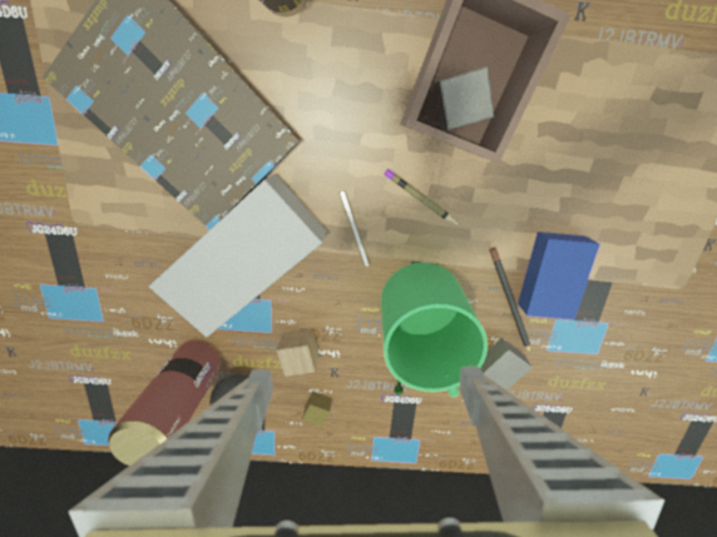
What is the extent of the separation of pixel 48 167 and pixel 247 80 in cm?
21.7

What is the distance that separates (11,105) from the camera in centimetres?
35.7

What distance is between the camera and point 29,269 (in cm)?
41.8

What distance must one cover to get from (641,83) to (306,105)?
0.298m

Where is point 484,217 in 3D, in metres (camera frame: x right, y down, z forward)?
(0.127, -0.052, 0.382)

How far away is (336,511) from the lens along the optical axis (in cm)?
63.6

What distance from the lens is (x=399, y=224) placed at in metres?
0.388

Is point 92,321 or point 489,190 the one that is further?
point 92,321

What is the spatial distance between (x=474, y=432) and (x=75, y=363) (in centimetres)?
50.0

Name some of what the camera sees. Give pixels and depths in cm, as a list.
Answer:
- block (464,99): 30.6 cm
- mug (431,332): 42.9 cm
- bin (479,41): 32.4 cm
- pencil (509,297): 40.6 cm
- cube (297,353): 40.8 cm
- pen (418,195): 36.9 cm

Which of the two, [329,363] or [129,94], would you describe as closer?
[129,94]

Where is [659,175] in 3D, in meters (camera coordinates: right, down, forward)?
(0.292, -0.089, 0.363)

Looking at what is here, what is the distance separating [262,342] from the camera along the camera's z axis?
445 millimetres

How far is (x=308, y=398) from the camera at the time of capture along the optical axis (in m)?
0.469

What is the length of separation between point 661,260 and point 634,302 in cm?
5.1

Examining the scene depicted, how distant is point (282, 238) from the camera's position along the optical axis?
353mm

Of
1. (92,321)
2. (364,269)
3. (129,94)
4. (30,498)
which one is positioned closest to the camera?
(129,94)

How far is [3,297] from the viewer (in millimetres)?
431
